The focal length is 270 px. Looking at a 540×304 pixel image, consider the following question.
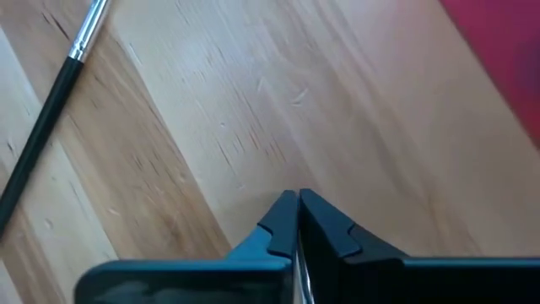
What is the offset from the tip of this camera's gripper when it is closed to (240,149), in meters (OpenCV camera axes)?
(-0.025, -0.019, 0.002)

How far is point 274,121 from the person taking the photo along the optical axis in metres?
0.111

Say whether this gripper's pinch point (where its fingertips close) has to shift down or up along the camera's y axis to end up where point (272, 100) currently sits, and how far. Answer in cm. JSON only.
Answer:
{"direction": "up", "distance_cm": 3.9}

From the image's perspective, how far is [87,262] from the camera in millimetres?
111

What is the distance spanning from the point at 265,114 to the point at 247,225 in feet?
0.148

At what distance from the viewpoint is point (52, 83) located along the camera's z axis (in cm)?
11.4

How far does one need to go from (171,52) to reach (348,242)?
3.92 inches

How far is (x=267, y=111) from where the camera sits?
11.1 cm

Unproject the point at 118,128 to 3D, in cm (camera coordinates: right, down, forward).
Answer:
(-6.5, -0.9, 11.2)

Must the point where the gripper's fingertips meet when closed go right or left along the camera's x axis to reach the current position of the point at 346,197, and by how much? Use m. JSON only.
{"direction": "right", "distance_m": 0.018}

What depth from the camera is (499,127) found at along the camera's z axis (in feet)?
0.355

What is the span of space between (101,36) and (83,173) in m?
0.058

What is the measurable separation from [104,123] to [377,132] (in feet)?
0.369

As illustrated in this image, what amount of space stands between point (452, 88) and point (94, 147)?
0.149 meters

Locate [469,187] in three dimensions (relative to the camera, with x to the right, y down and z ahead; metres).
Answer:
(0.078, 0.014, 0.108)

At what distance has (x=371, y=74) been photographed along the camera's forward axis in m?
0.110

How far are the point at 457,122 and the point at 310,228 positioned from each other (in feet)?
0.252

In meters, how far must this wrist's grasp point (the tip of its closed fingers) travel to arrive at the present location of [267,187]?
0.014

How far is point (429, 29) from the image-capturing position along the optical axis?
0.110 meters

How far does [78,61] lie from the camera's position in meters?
0.112

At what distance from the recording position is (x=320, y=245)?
7.2 centimetres

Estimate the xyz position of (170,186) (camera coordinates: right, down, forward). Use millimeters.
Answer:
(-43, 14, 111)
